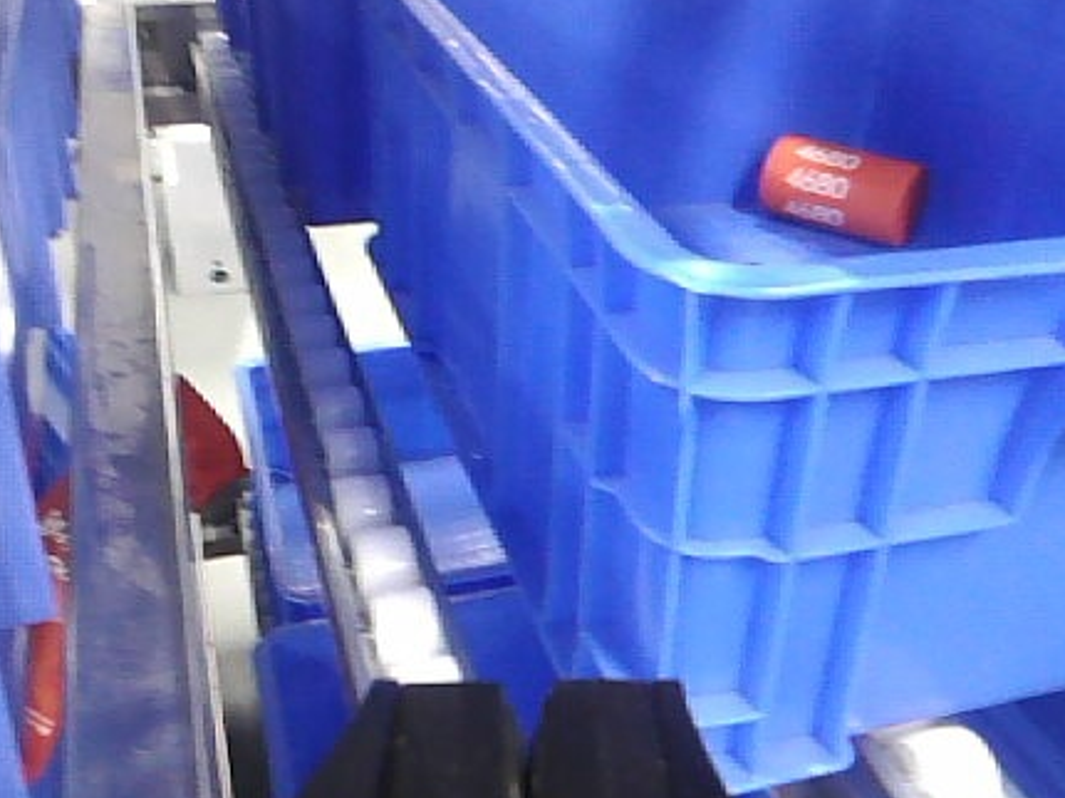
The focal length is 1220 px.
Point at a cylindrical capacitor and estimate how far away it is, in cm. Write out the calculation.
Pixel: (821, 182)
Opposite edges: (761, 169), (920, 208)
Size in pixels = √((920 - 761)² + (208 - 169)²) = 164 px
Real size ≈ 9.4 cm
Distance = focal length · real size / size in pixels = 1220 · 9.4 / 164 = 69.9 cm
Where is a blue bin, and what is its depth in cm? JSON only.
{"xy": [843, 484], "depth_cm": 30.4}
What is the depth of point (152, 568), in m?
0.376
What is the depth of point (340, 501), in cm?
46.0
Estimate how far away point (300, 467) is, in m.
0.494
